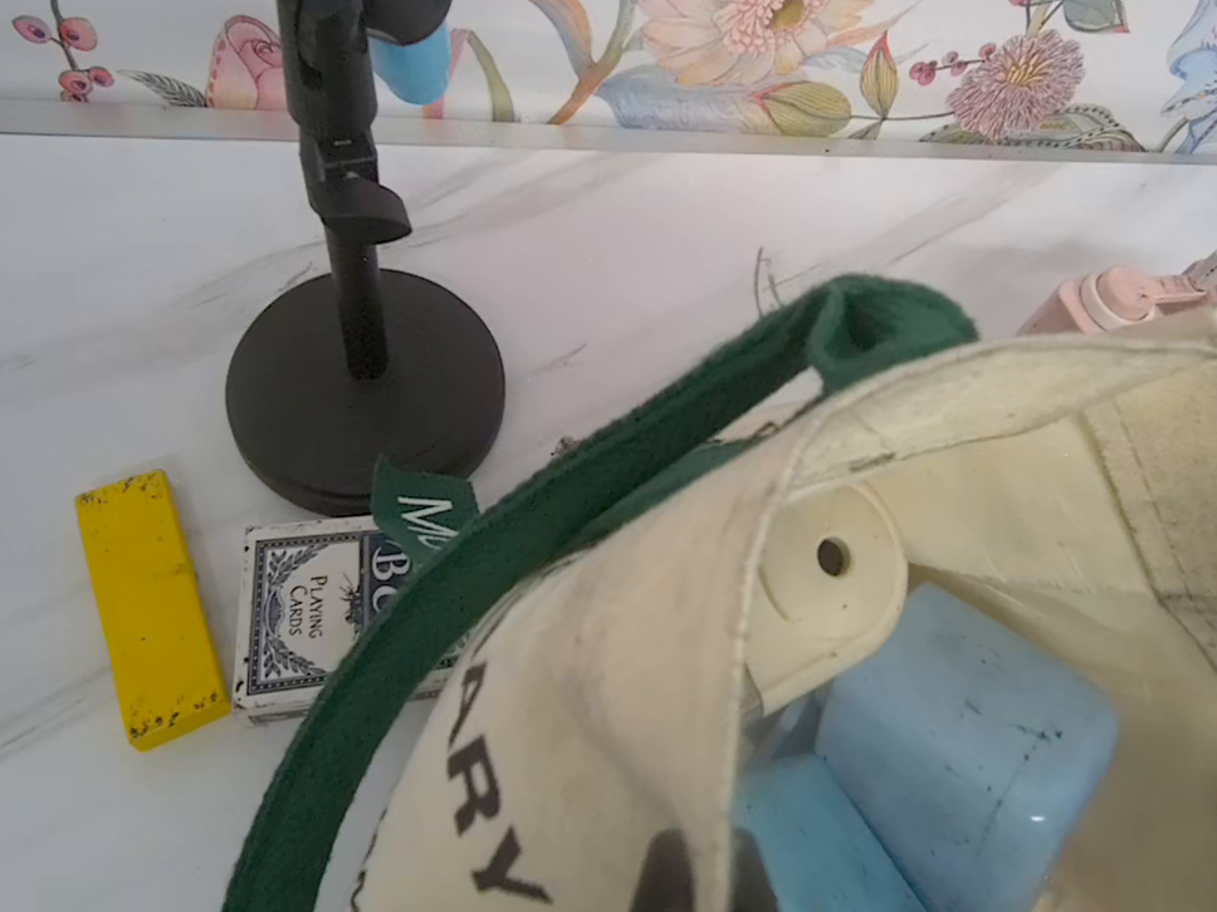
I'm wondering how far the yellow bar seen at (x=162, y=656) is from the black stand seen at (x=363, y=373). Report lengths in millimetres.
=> It's about 118 mm.
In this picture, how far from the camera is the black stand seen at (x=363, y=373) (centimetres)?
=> Around 34.7 cm.
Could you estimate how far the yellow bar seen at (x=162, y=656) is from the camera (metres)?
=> It's roughly 0.292 m from the lens.
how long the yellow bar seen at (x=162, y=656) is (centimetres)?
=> My estimate is 9.2 cm.
